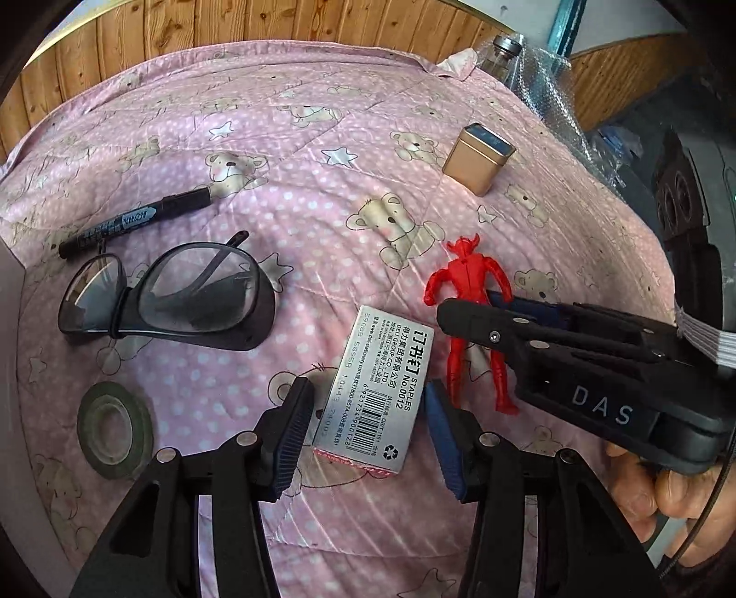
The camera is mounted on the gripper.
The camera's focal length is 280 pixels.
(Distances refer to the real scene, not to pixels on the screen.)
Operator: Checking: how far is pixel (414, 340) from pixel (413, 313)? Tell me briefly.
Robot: The Euclidean distance from pixel (414, 340) to pixel (413, 313) measures 29 millimetres.
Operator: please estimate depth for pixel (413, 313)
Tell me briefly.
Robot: Pixel (413, 313) has a depth from the camera of 153 millimetres.
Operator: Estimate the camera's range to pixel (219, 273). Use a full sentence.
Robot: In this image, the depth of pixel (219, 273) is roughly 125 millimetres.
